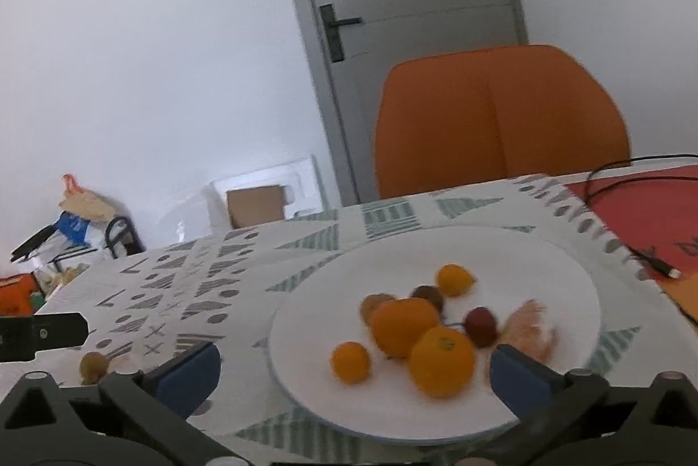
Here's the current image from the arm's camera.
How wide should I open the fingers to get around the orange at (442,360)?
It measures about 3.7 cm.
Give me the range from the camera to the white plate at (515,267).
Around 28.6 cm.
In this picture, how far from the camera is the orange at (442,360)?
The camera is 21.0 cm from the orange at (442,360).
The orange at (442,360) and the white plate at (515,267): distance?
roughly 11.2 cm
